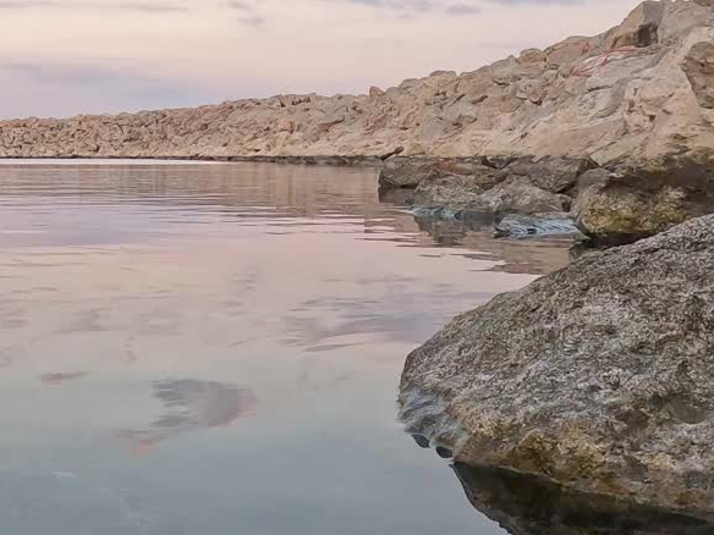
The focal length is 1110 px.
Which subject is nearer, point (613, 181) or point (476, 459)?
point (476, 459)

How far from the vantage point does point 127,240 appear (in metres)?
10.0

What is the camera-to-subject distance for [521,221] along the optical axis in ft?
40.4

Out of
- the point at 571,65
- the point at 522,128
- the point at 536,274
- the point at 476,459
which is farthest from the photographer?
the point at 571,65

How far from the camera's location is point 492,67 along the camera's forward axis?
45841 mm

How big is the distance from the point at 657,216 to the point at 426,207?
238 inches

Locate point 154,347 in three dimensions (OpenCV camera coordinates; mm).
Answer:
(-874, 347, 4792)

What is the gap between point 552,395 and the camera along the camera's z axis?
3246 millimetres

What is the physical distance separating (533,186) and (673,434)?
11.7 metres

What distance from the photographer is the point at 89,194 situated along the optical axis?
19.0 meters

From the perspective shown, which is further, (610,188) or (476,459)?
(610,188)

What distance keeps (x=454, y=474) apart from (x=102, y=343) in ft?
7.24

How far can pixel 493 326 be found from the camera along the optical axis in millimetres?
3825

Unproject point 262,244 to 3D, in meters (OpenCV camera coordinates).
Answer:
(-0.83, -0.20, 9.79)

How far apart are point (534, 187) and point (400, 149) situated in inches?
1132

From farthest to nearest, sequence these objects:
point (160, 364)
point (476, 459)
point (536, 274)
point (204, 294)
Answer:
point (536, 274) → point (204, 294) → point (160, 364) → point (476, 459)

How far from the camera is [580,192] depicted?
11.2 m

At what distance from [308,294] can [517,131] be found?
2195 cm

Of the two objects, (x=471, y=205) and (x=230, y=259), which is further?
(x=471, y=205)

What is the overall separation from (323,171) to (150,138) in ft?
146

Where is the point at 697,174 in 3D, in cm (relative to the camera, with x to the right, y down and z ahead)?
(288, -79, 935)

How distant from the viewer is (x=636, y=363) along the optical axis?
10.6 ft

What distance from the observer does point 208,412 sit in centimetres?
371
